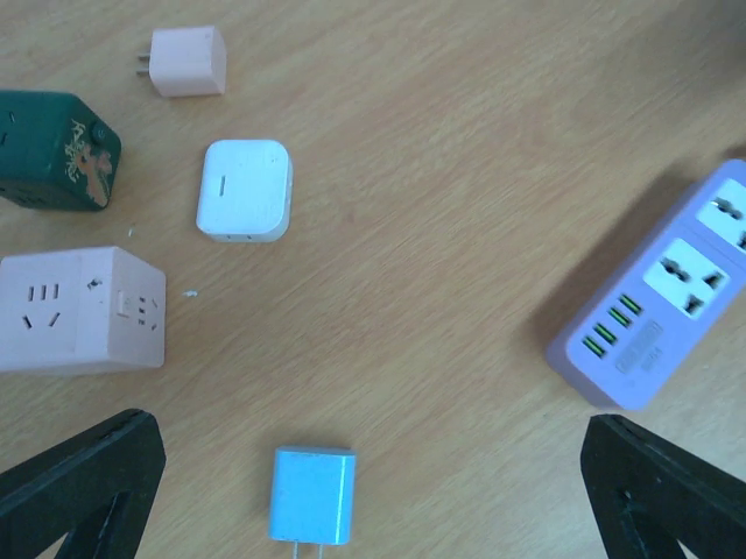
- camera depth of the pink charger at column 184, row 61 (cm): 29.6
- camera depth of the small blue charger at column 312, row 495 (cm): 22.6
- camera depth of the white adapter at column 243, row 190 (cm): 28.2
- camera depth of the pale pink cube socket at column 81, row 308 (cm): 22.2
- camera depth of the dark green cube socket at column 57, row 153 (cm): 25.2
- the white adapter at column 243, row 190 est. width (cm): 5.7
